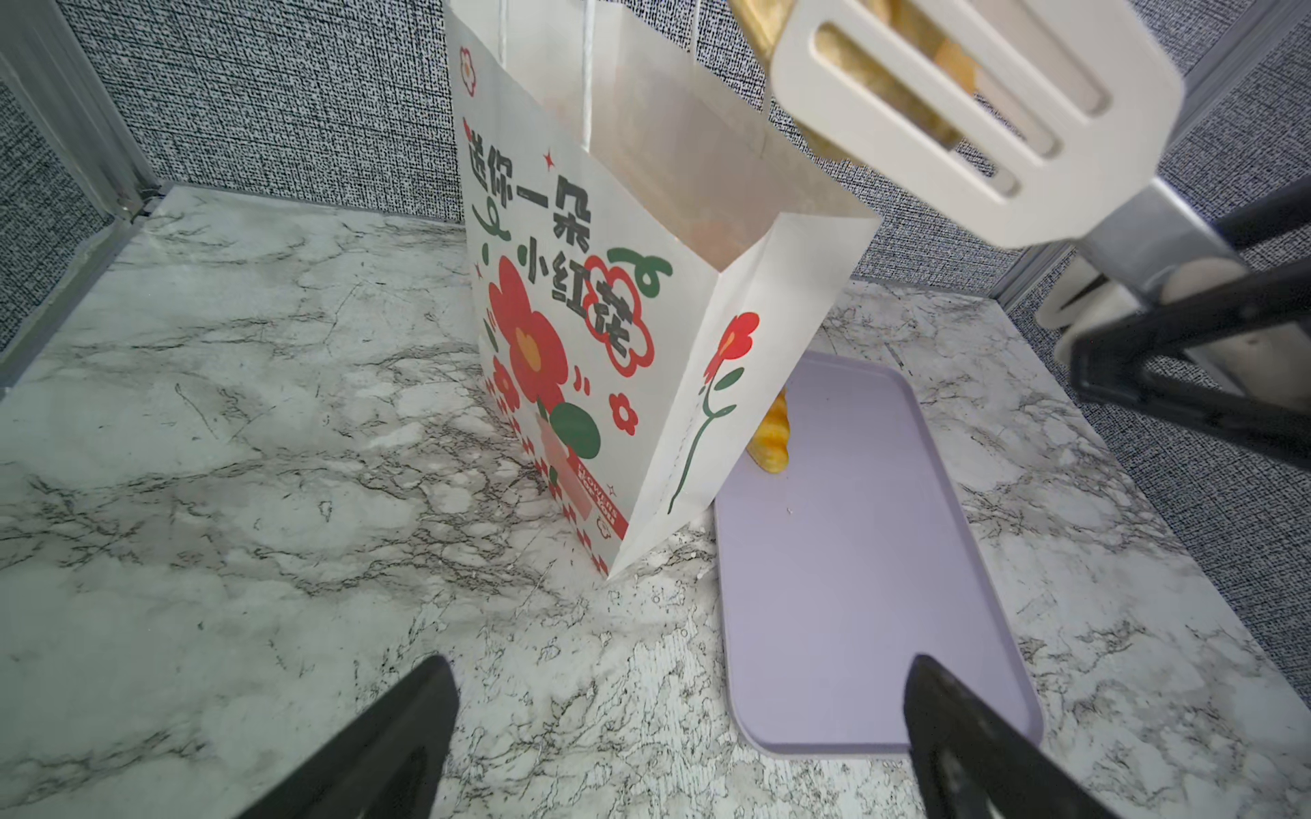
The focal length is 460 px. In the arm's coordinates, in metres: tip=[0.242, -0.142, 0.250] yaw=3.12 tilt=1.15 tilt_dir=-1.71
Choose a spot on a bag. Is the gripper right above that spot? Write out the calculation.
Bag: at (666, 254)
Spot straight below the gripper: (565, 767)
Offset right in the picture ≈ -0.005 m (measured in the arm's xy plane; from this camera angle, the point appears right of the landing spot)
Offset up in the picture ≈ 0.124 m
Picture right, in the arm's axes = (cos(yaw), sin(yaw)) = (cos(3.12), sin(3.12)) = (-1.000, 0.022)
Picture up, in the arm's axes = (-sin(yaw), cos(yaw)) = (-0.022, -1.000)
Move = offset right × picture right + offset up × picture up = -0.005 × (-1.000, 0.022) + 0.124 × (-0.022, -1.000) = (0.002, -0.124) m
New position = tip + move = (0.242, -0.142) + (0.002, -0.124) = (0.244, -0.266) m
Length of the move = √(0.002² + (-0.124)²) = 0.124 m
Lined up (within 0.02 m)? 0.124 ≥ 0.02, so no
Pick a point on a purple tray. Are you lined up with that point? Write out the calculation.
Purple tray: at (853, 575)
Spot straight below the gripper: (565, 767)
Offset right in the picture ≈ 0.232 m
Offset up in the picture ≈ 0.131 m
Picture right, in the arm's axes = (cos(yaw), sin(yaw)) = (cos(3.12), sin(3.12)) = (-1.000, 0.022)
Picture up, in the arm's axes = (-sin(yaw), cos(yaw)) = (-0.022, -1.000)
Move = offset right × picture right + offset up × picture up = 0.232 × (-1.000, 0.022) + 0.131 × (-0.022, -1.000) = (-0.235, -0.126) m
New position = tip + move = (0.242, -0.142) + (-0.235, -0.126) = (0.007, -0.268) m
Length of the move = √((-0.235)² + (-0.126)²) = 0.267 m
Lined up (within 0.02 m)? 0.267 ≥ 0.02, so no
